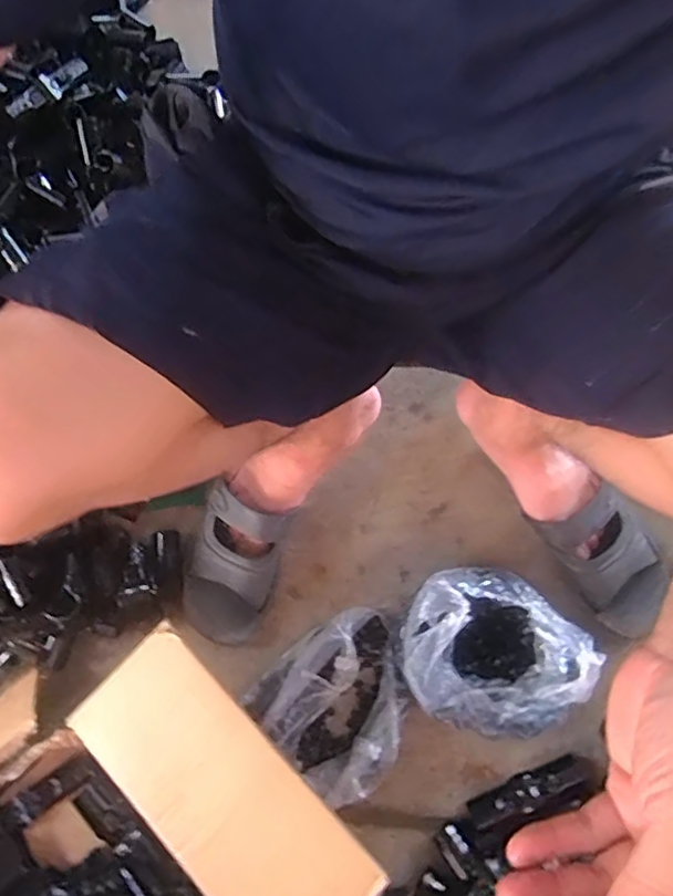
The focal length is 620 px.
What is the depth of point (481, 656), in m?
0.614
